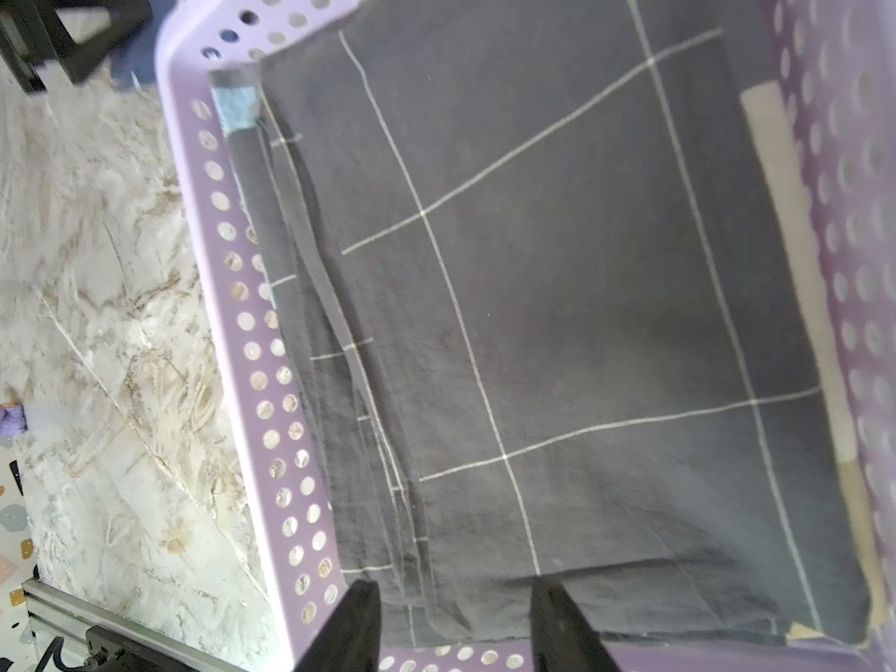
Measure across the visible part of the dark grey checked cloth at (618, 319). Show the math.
Real span: about 19.6 cm
Opposite edges: (304, 405), (788, 274)
Span in pixels = sqrt((788 - 304)^2 + (405 - 274)^2) = 501 px
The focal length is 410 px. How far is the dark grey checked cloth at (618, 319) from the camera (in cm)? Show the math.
Depth = focal length * real span / span in pixels = 410 * 19.6 / 501 = 16.0 cm
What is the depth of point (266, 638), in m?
0.353
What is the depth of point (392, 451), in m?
0.185
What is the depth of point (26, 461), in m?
0.550
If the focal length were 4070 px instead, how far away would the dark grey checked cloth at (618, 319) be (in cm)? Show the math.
Depth = focal length * real span / span in pixels = 4070 * 19.6 / 501 = 159.2 cm
